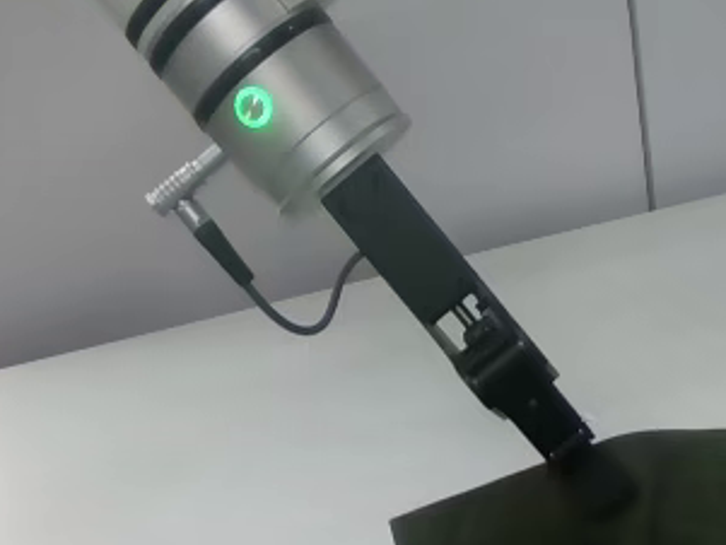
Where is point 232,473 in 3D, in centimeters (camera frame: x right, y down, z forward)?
(-5.6, 8.6, 62.6)

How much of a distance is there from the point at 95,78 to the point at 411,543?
338 millimetres

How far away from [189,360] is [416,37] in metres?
0.208

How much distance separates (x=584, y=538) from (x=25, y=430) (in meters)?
0.306

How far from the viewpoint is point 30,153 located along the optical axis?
780 millimetres

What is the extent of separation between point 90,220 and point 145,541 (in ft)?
0.839

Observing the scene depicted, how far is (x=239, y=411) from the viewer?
2.237 feet

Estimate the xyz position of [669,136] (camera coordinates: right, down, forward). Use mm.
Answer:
(172, -77, 824)

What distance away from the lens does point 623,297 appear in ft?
2.335

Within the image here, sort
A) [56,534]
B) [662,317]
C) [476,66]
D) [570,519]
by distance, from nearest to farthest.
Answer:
[570,519], [56,534], [662,317], [476,66]

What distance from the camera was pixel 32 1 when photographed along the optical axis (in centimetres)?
75.2

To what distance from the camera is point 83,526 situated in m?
0.609

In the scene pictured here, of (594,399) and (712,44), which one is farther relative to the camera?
(712,44)

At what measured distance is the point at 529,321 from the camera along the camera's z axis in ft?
2.329

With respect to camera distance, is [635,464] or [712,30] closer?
[635,464]

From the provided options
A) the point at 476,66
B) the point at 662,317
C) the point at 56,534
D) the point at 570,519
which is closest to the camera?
the point at 570,519

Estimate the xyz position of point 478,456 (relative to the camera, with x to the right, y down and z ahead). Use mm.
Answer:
(48, 76, 597)

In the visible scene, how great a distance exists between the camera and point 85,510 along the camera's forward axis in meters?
0.621

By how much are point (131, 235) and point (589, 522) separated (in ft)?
1.187

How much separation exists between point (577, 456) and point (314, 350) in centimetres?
22.5

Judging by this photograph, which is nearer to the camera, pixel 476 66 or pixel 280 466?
pixel 280 466

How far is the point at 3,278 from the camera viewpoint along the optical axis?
80.3 cm

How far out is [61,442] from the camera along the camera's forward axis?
0.686 metres
